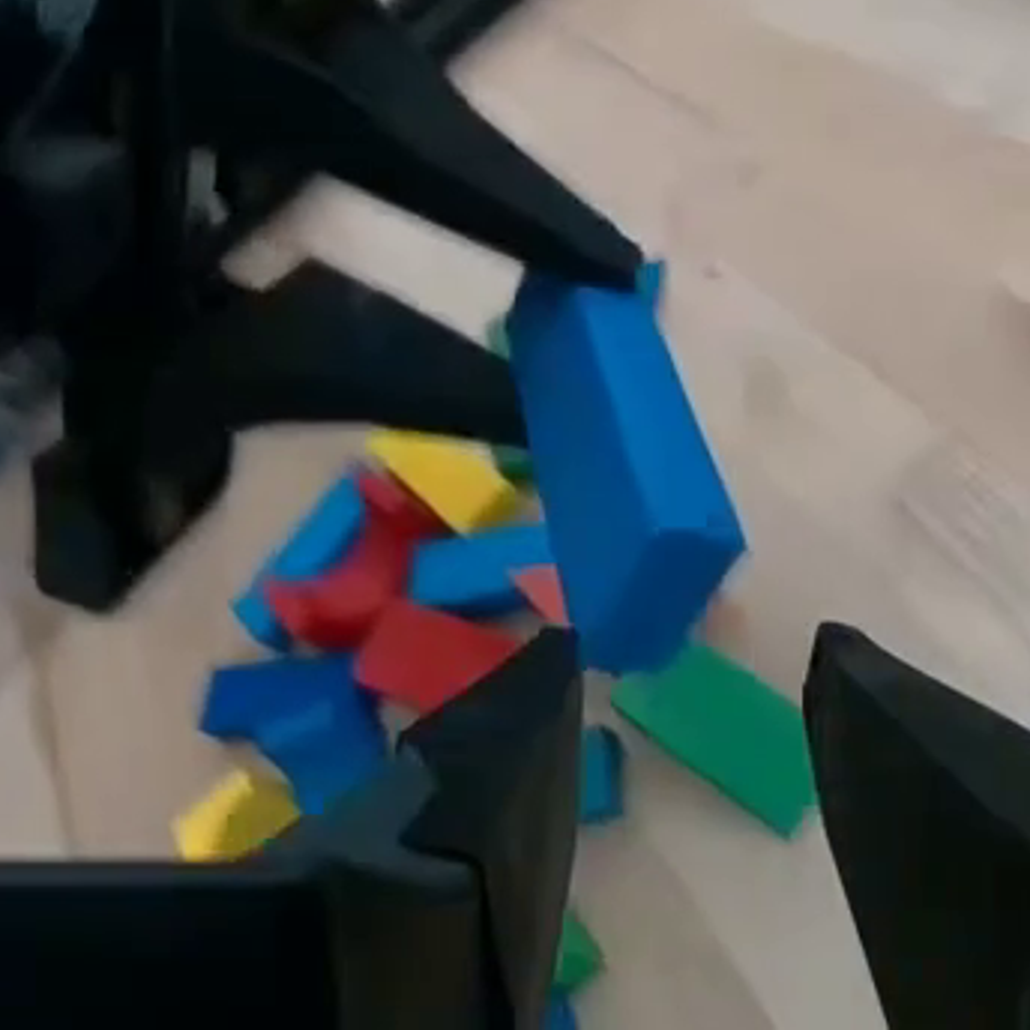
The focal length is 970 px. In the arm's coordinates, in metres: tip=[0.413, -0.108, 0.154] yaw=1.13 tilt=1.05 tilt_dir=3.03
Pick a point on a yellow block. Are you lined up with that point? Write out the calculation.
Yellow block: pixel (441, 465)
Going straight down, the gripper lands at: (991, 915)
Gap right in the image ≈ -0.152 m
Gap up in the image ≈ 0.159 m
Image right, in the arm's axes = (cos(yaw), sin(yaw)) = (cos(1.13), sin(1.13)) = (0.427, 0.904)
Image up, in the arm's axes = (-sin(yaw), cos(yaw)) = (-0.904, 0.427)
Move = gap right × image right + gap up × image up = -0.152 × (0.427, 0.904) + 0.159 × (-0.904, 0.427) = (-0.209, -0.070) m
Goal = tip + move = (0.413, -0.108) + (-0.209, -0.070) = (0.204, -0.178) m
Length of the move = √((-0.209)² + (-0.070)²) = 0.220 m
Lined up (within 0.02 m)? 0.220 ≥ 0.02, so no
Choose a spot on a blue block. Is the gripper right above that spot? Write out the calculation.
Blue block: pixel (642, 516)
Going straight down, the gripper lands at: (991, 915)
Gap right in the image ≈ -0.011 m
Gap up in the image ≈ 0.026 m
Image right, in the arm's axes = (cos(yaw), sin(yaw)) = (cos(1.13), sin(1.13)) = (0.427, 0.904)
Image up, in the arm's axes = (-sin(yaw), cos(yaw)) = (-0.904, 0.427)
Move = gap right × image right + gap up × image up = -0.011 × (0.427, 0.904) + 0.026 × (-0.904, 0.427) = (-0.028, 0.001) m
Goal = tip + move = (0.413, -0.108) + (-0.028, 0.001) = (0.385, -0.107) m
Length of the move = √((-0.028)² + 0.001²) = 0.028 m
Lined up (within 0.02 m)? 0.028 ≥ 0.02, so no
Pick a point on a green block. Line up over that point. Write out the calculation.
Green block: pixel (720, 720)
Going straight down, the gripper lands at: (991, 915)
Gap right in the image ≈ -0.056 m
Gap up in the image ≈ 0.051 m
Image right, in the arm's axes = (cos(yaw), sin(yaw)) = (cos(1.13), sin(1.13)) = (0.427, 0.904)
Image up, in the arm's axes = (-sin(yaw), cos(yaw)) = (-0.904, 0.427)
Move = gap right × image right + gap up × image up = -0.056 × (0.427, 0.904) + 0.051 × (-0.904, 0.427) = (-0.070, -0.029) m
Goal = tip + move = (0.413, -0.108) + (-0.070, -0.029) = (0.343, -0.137) m
Length of the move = √((-0.070)² + (-0.029)²) = 0.076 m
Lined up already (within 0.02 m)? 0.076 ≥ 0.02, so no
